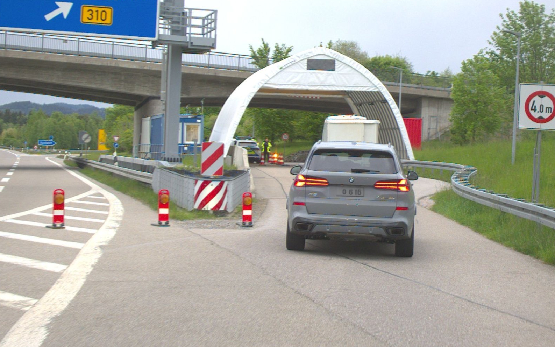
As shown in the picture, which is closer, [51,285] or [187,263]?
[51,285]

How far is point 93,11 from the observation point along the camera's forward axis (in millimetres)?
40136

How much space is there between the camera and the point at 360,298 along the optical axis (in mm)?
12625

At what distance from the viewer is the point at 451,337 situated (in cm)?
1029

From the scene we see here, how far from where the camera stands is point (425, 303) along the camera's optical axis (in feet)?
41.6

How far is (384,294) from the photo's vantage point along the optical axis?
13410mm

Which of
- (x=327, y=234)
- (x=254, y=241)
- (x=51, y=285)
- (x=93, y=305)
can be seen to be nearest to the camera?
(x=93, y=305)

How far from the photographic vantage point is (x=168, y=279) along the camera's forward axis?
13.9m

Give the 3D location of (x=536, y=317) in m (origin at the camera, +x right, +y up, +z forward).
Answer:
(2.65, -1.47, 12.28)

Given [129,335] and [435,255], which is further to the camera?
[435,255]

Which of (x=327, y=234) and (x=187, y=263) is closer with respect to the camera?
(x=187, y=263)

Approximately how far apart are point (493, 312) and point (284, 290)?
229cm

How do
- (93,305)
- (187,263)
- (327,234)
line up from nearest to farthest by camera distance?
(93,305)
(187,263)
(327,234)

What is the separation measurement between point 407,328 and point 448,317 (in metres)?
1.11

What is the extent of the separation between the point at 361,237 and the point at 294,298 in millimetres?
5259

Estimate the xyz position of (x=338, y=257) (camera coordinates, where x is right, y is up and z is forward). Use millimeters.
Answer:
(934, -1278, 18345)

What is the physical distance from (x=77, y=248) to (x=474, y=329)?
8484mm

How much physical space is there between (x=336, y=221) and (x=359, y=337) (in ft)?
24.9

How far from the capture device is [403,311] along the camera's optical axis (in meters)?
11.9

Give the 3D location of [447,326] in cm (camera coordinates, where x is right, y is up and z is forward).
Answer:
(158, -140, 1112)

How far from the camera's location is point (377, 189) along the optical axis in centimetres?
1743

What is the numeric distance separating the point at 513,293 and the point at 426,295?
1.35 meters

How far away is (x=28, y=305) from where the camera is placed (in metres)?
11.6
